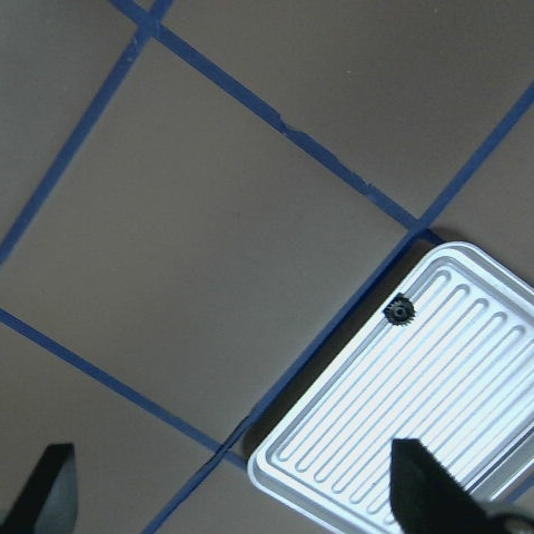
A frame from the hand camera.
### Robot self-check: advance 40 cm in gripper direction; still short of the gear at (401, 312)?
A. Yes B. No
B

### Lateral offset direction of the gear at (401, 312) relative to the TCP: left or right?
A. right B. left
A

